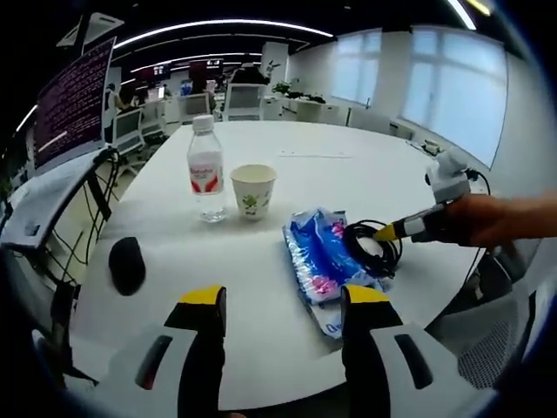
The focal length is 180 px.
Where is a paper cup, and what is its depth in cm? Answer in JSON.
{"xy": [253, 190], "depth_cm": 27.9}
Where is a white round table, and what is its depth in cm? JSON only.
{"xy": [348, 170], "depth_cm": 55.4}
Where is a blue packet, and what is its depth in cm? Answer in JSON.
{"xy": [315, 261], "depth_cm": 23.5}
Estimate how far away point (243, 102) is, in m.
1.780
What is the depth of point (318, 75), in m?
4.112
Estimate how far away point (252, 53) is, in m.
4.522
